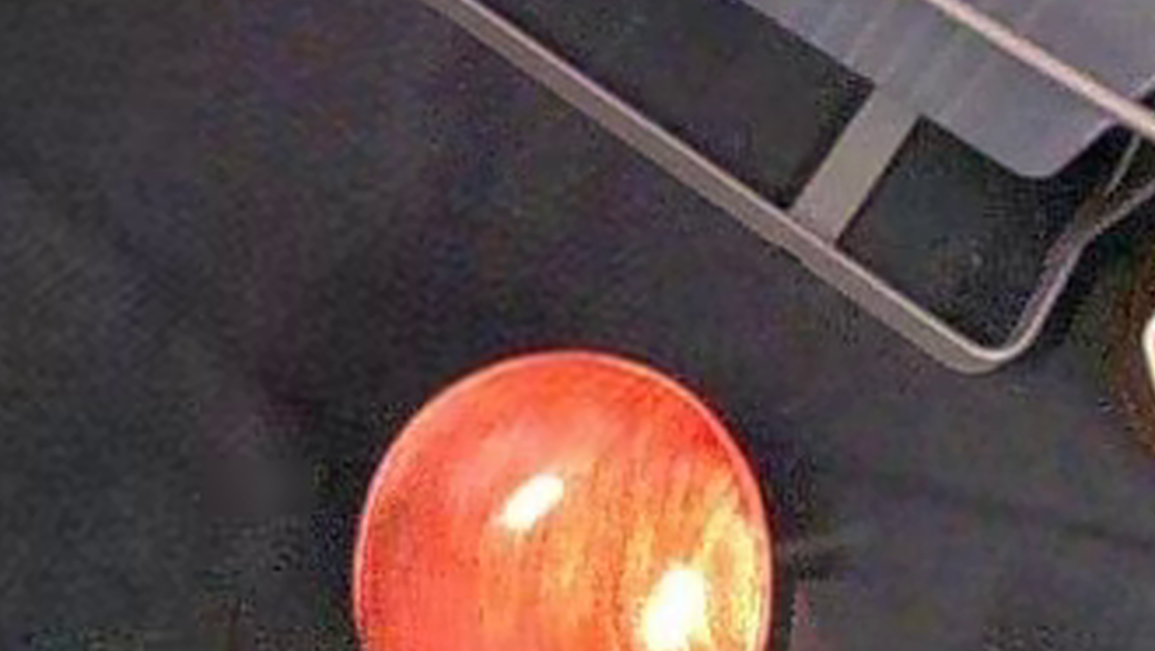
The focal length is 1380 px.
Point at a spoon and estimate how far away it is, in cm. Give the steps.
Location: (558, 558)
Edge pixels: (362, 633), (764, 633)
Size in the image = 764 - 362 = 402 px
Real size ≈ 5.7 cm
Distance = focal length × real size / size in the image = 1380 × 5.7 / 402 = 19.6 cm
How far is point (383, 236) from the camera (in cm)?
24.4
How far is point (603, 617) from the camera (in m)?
0.20
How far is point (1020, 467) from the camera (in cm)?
23.2
